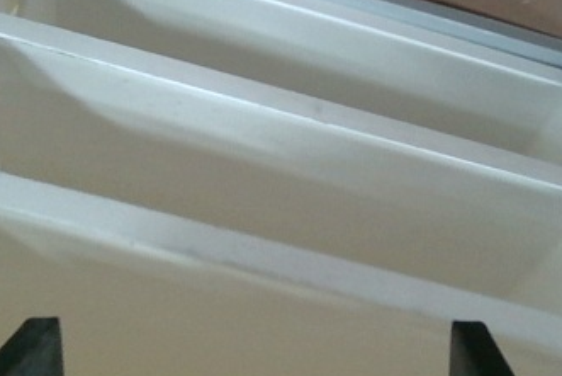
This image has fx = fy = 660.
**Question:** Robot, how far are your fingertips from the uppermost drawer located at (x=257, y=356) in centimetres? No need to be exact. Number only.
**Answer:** 6

